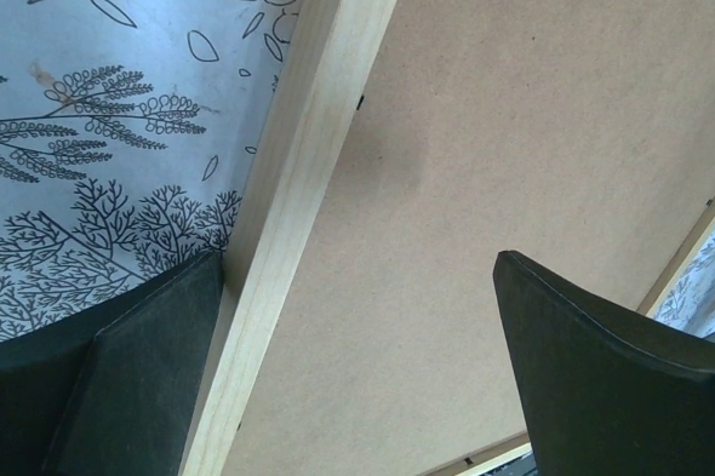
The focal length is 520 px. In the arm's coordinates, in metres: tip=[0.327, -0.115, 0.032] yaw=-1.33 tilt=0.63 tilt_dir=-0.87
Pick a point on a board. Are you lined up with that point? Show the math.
Board: at (554, 113)
Where the gripper would land, going straight down: (332, 227)
Offset right in the picture ≈ 0.093 m
Offset up in the picture ≈ 0.014 m
Picture right, in the arm's axes = (cos(yaw), sin(yaw)) = (cos(-1.33), sin(-1.33)) = (0.238, -0.971)
Picture up, in the arm's axes = (-sin(yaw), cos(yaw)) = (0.971, 0.238)
Move = offset right · picture right + offset up · picture up = 0.093 · (0.238, -0.971) + 0.014 · (0.971, 0.238) = (0.036, -0.087) m
New position = tip + move = (0.327, -0.115) + (0.036, -0.087) = (0.363, -0.202) m
Length of the move = √(0.036² + (-0.087)²) = 0.094 m
Lined up (within 0.02 m)? 0.094 ≥ 0.02, so no
